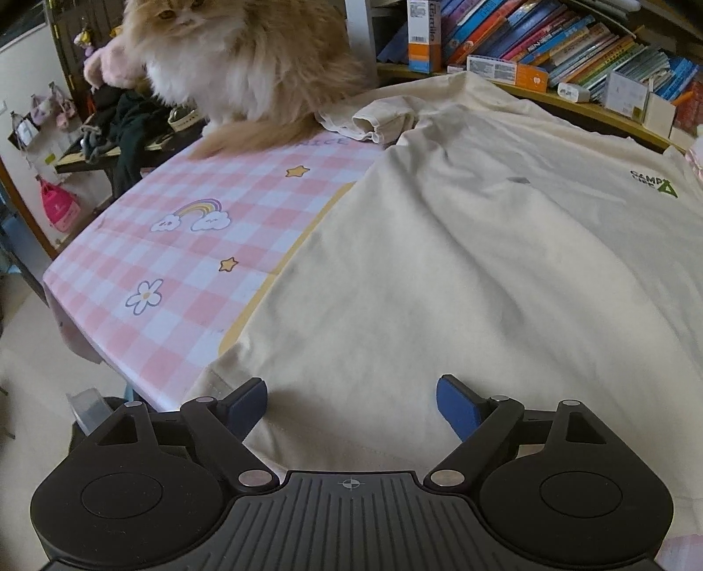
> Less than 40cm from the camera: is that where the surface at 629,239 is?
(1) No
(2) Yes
2
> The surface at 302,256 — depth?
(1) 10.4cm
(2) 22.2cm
2
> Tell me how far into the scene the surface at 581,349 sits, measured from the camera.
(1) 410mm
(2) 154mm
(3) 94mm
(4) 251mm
2
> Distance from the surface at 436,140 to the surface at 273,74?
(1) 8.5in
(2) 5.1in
1
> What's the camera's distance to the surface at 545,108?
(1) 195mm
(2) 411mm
2
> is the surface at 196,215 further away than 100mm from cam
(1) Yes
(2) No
1
